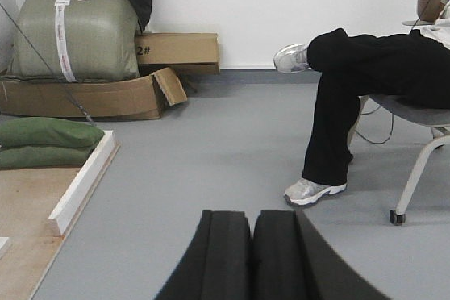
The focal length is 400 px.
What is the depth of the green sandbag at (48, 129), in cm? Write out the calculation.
True size ≈ 12.0 cm
Edges: (48, 144), (49, 118)
Size in pixels = √((49 − 48)² + (144 − 118)²) = 26 px
Distance = focal length × true size / size in pixels = 400 × 12.0 / 26 = 184.6 cm
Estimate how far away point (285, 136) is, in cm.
208.5
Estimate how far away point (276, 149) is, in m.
1.959
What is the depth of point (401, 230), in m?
1.448
